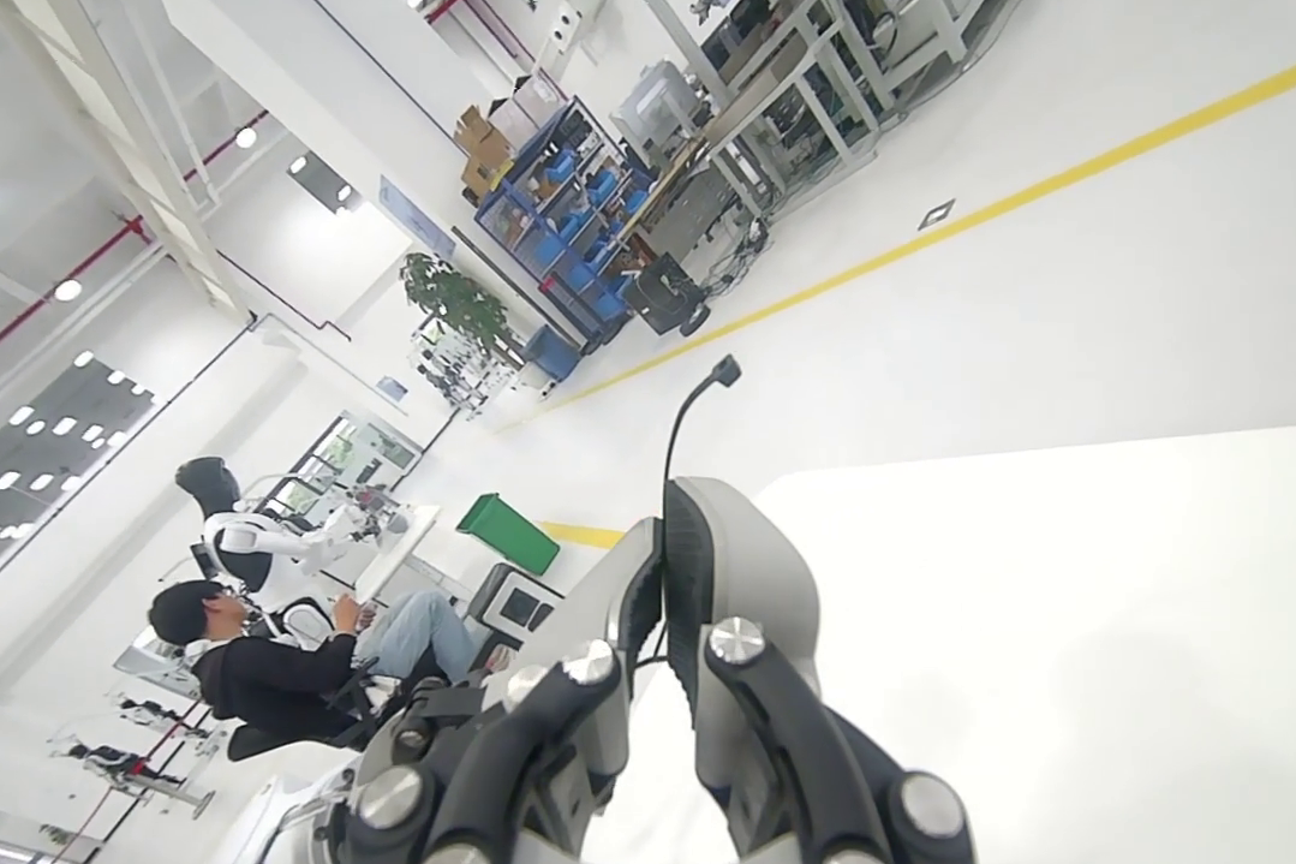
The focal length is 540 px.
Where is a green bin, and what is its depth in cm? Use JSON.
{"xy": [489, 520], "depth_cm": 253.1}
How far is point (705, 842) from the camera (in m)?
0.371
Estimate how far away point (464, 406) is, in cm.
622.8
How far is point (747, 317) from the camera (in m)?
2.958
